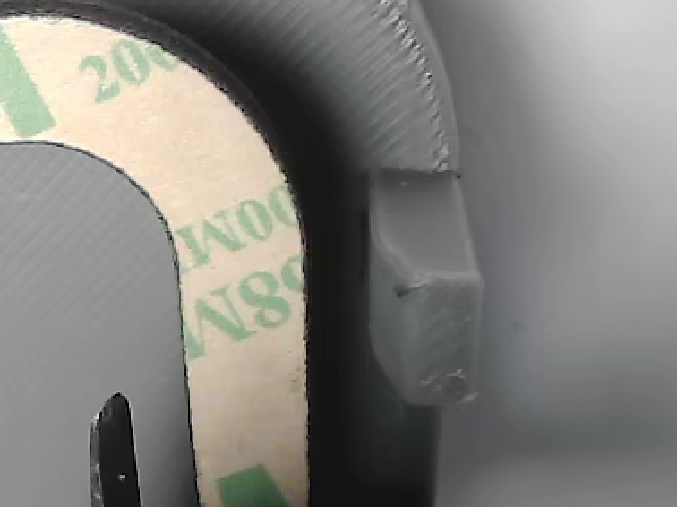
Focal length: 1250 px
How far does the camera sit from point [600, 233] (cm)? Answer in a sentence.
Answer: In camera coordinates, point [600, 233] has a depth of 17.1 centimeters.
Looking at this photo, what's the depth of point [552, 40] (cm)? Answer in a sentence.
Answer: The camera is separated from point [552, 40] by 15.8 centimeters.
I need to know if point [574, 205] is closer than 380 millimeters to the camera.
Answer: yes
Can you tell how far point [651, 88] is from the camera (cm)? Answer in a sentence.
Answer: Point [651, 88] has a depth from the camera of 16.1 centimeters.
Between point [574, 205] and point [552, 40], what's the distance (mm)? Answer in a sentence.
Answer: Taking depth into account, point [574, 205] and point [552, 40] are 24 millimeters apart.
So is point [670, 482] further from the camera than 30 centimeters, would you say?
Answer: no
